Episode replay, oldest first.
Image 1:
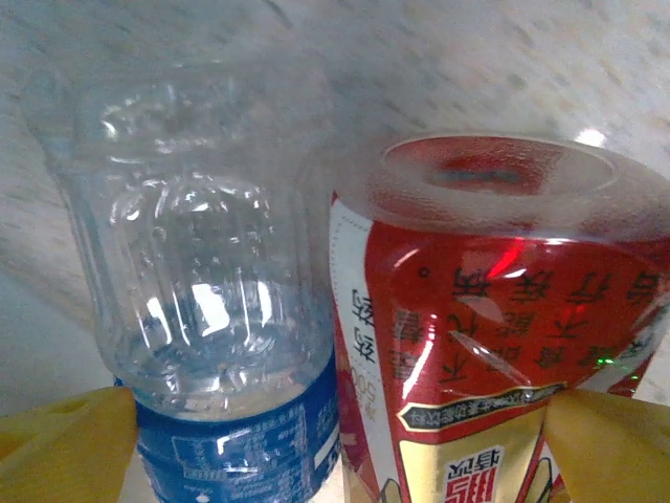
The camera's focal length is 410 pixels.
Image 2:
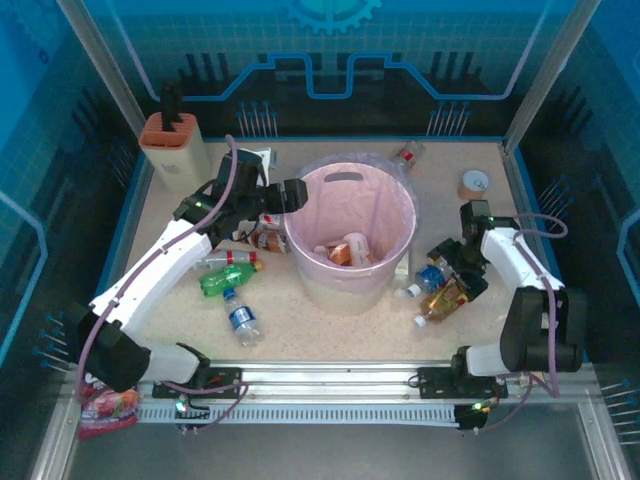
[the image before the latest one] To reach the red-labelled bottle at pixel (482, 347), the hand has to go right.
